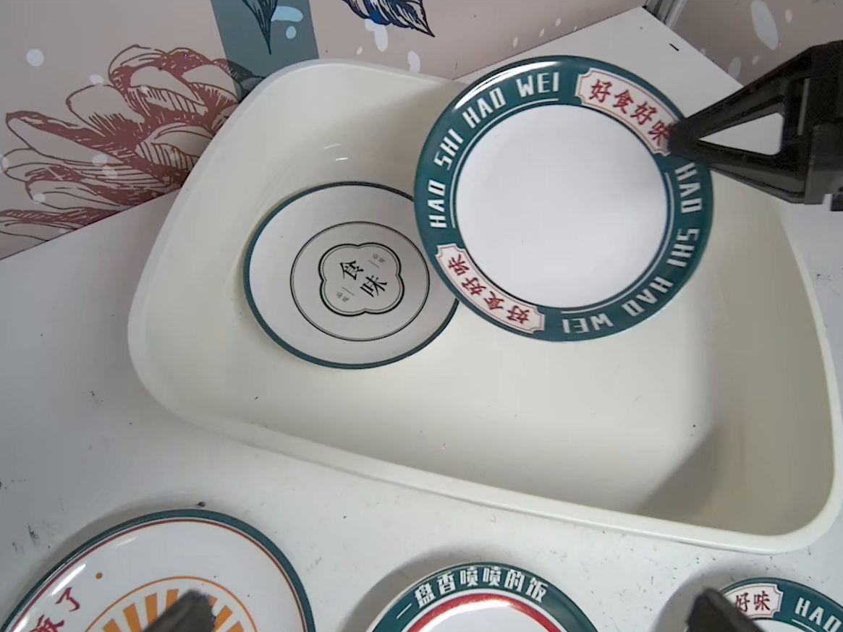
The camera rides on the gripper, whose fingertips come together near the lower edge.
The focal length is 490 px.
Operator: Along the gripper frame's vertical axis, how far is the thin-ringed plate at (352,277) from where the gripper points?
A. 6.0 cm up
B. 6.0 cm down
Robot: B
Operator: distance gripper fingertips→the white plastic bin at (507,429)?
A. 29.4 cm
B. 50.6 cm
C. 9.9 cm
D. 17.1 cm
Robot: A
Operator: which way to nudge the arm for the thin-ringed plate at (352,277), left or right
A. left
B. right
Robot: A
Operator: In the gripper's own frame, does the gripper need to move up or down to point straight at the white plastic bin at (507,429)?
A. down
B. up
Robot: A
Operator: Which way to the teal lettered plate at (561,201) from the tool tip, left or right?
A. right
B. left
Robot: A
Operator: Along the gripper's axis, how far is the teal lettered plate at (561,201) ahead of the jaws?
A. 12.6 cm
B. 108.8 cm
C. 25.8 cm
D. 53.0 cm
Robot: C
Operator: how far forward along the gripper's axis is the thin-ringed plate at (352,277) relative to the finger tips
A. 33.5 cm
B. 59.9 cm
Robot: A
